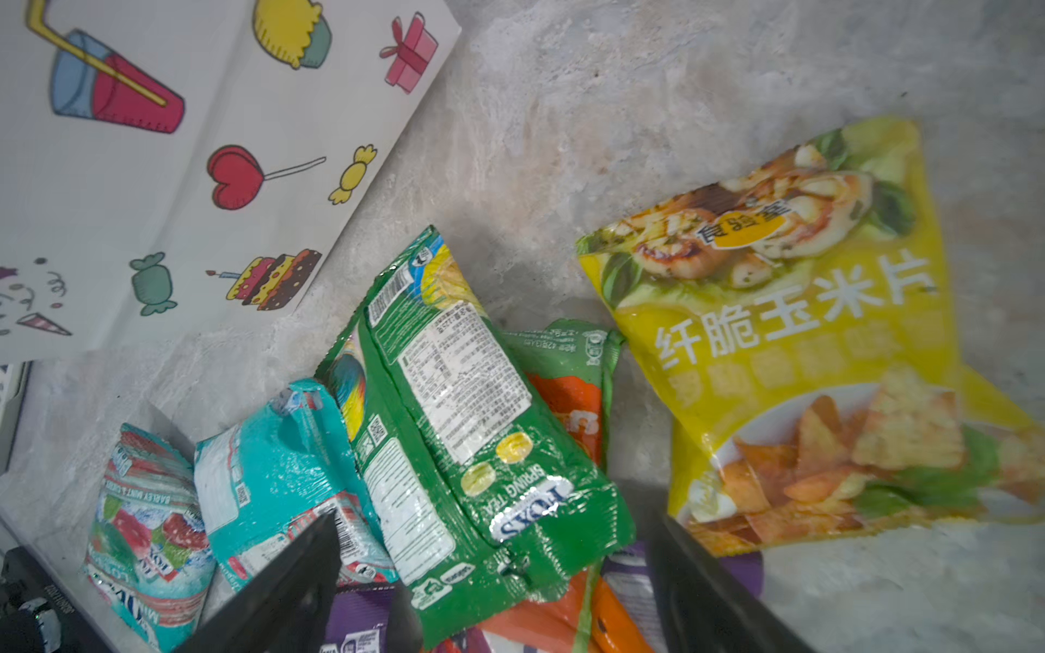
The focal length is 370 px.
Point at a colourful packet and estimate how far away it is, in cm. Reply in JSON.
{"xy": [498, 509], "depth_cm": 15.9}
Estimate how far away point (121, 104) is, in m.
0.117
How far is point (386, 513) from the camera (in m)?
0.191
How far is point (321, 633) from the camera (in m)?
0.083
